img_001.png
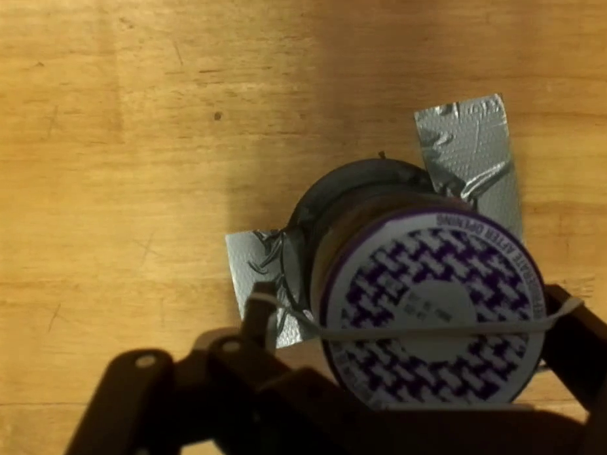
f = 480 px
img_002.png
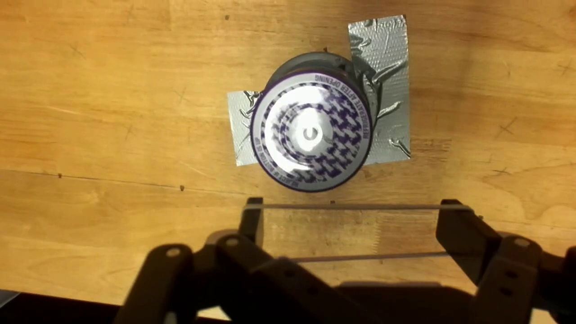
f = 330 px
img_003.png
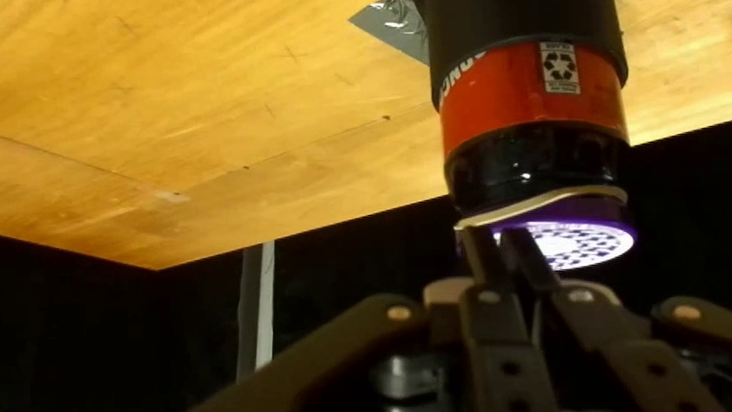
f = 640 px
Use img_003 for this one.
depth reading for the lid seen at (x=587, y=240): 23 cm.
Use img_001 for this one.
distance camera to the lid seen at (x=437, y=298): 14 cm.
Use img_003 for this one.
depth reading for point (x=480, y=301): 13 cm.
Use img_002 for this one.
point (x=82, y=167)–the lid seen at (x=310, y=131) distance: 29 cm.
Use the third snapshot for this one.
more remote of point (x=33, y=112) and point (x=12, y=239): Point (x=12, y=239).
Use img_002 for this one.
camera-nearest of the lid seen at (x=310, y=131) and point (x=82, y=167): The lid seen at (x=310, y=131).
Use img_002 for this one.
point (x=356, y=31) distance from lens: 29 cm.
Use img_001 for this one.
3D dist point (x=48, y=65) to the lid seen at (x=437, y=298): 24 cm.
